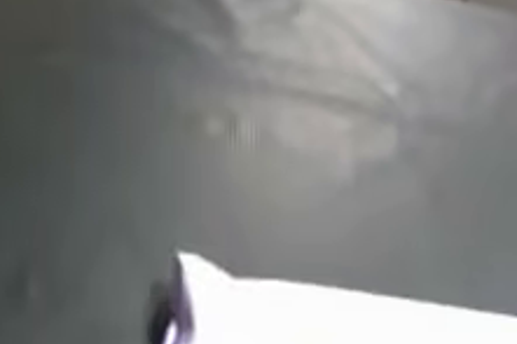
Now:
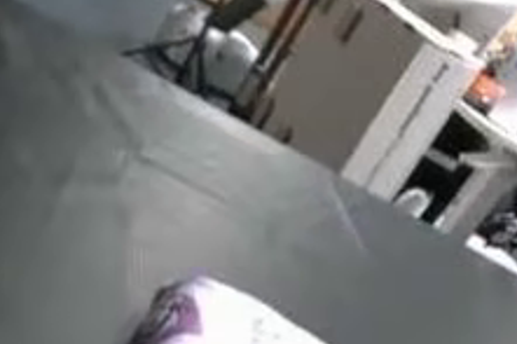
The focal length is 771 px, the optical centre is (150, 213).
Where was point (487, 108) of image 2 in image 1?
out of view
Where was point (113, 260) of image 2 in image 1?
[420, 242]
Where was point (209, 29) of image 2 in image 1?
out of view
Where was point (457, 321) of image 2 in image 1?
out of view
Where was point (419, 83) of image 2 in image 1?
out of view
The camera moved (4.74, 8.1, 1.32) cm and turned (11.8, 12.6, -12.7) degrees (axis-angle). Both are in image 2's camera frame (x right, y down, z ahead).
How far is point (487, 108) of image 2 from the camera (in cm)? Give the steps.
Match in image 1: out of view, so can't triangulate
Estimated depth ≈ 145.3 cm
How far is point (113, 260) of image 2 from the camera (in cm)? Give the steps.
Match in image 1: (420, 242)
Lens distortion: small
Without the rotation = (420, 242) rotated by (-11.8, -12.6, 12.7) degrees = (217, 439)
Parallax in y = 439 - 260 = 179 px
Pixels from centre = 439 - 213 = 226 px
Depth = (focal length * move down - pixels from centre * move ahead) / parallax = (771 * 8.1 - 226 * 1.32) / 179 = (6245.1 - 298.32) / 179 = 5946.78 / 179 = 33.2 cm
